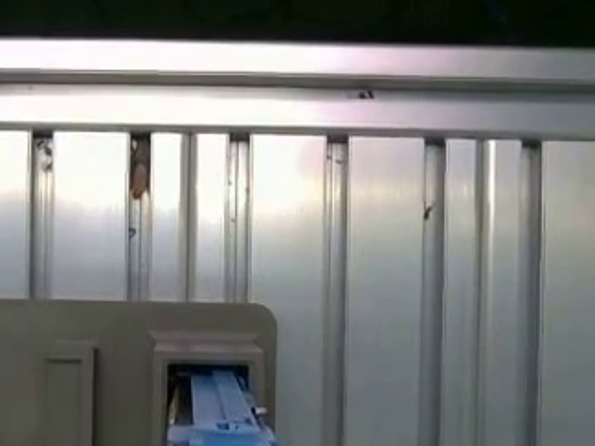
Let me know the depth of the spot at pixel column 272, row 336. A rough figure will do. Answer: About 29 cm.
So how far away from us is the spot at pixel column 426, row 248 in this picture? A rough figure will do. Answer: About 31 cm.
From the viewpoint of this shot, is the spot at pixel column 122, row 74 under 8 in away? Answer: No.
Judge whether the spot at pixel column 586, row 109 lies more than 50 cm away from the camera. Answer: No.
